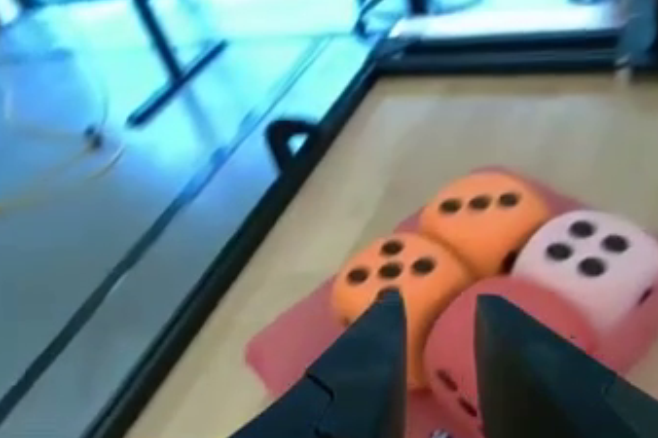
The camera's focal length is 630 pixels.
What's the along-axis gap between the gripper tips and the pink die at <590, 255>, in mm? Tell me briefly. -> I'd say 272 mm.
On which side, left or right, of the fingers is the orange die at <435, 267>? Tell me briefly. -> right
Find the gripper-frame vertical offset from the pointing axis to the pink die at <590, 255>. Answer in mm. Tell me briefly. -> Go 108 mm down.
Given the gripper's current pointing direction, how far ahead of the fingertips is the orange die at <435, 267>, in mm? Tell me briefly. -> 297 mm from the fingertips.
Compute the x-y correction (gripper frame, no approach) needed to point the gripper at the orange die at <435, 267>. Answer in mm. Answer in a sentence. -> It's 31 mm to the right and 128 mm down in the gripper's frame.
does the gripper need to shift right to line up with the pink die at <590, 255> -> yes
